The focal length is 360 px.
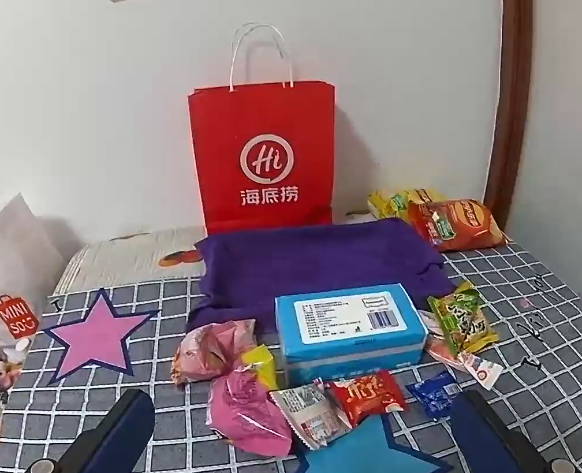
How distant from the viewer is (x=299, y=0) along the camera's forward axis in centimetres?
55.2

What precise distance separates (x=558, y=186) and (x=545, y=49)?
0.322m

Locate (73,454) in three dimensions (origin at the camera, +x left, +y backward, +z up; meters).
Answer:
(0.055, -0.062, -0.050)

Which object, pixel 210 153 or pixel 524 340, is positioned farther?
pixel 210 153

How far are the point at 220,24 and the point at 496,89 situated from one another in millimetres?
628

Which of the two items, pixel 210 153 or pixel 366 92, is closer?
pixel 210 153

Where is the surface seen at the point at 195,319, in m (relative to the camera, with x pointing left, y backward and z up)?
(0.119, -0.420, -0.101)

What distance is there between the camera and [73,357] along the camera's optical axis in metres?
0.387

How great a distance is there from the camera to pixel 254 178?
0.576m

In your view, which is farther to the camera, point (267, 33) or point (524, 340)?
point (267, 33)

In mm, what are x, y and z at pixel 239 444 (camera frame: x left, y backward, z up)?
(50, -282, -189)

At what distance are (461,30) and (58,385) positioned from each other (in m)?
0.957

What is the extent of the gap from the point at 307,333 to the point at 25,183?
0.648 m

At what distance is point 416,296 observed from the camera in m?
0.438

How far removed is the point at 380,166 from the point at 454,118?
218mm

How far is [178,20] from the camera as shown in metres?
0.526

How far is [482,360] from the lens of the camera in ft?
1.153

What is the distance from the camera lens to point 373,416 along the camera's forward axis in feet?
1.039

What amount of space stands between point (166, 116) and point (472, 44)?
664 mm

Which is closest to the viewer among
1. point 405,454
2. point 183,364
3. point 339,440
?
point 405,454

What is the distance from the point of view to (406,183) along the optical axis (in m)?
0.775

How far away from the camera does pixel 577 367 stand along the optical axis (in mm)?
334

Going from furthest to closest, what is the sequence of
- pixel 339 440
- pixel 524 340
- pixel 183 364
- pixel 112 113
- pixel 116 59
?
pixel 112 113 > pixel 116 59 > pixel 524 340 > pixel 183 364 > pixel 339 440
